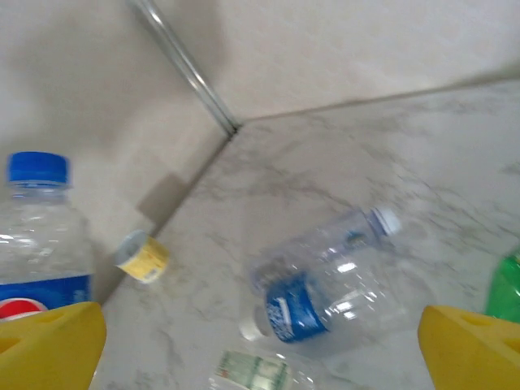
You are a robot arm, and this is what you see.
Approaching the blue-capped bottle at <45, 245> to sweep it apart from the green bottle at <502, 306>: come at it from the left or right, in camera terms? Right
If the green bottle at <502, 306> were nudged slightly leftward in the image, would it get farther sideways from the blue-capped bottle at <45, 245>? No
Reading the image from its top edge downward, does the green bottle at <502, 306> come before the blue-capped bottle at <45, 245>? No
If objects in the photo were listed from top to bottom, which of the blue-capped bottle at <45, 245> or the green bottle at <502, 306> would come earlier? The blue-capped bottle
